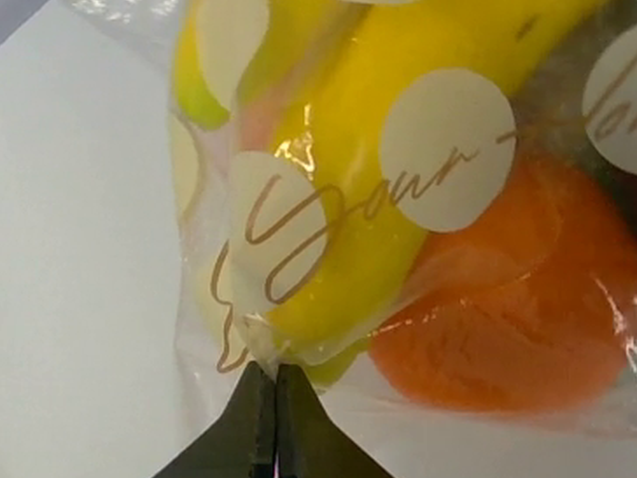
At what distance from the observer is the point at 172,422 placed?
11.35 inches

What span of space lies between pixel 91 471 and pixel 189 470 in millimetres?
245

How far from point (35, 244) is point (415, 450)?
0.745 feet

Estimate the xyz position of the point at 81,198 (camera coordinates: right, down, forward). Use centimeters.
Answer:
(-12.1, -2.0, 34.6)

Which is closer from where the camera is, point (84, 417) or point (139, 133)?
point (84, 417)

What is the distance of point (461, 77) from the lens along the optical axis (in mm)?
120

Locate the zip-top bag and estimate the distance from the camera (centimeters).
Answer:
(244, 239), 12.6 centimeters

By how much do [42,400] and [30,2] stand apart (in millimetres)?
233

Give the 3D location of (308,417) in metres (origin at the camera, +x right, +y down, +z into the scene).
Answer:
(-0.002, 0.028, 0.108)

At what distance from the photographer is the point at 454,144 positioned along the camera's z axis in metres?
0.122

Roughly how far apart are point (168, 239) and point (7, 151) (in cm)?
13.6

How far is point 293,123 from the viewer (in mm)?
126

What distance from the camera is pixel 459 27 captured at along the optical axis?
0.392ft

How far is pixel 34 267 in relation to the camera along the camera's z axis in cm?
35.0

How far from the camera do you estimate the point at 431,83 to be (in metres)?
0.119

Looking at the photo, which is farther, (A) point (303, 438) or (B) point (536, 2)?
(B) point (536, 2)

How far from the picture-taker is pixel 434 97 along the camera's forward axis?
120 millimetres

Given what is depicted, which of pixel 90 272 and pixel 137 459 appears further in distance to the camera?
pixel 90 272
